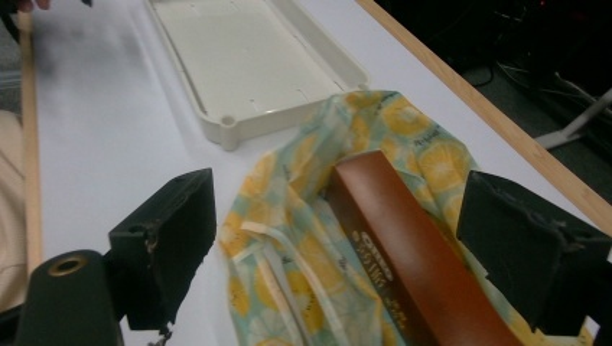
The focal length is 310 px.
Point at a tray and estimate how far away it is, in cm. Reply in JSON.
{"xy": [261, 64], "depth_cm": 41.9}
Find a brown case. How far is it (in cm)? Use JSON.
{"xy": [442, 313], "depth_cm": 20.2}
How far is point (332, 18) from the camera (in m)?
0.529
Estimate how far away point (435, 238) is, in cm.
23.3
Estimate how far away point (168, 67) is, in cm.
38.7
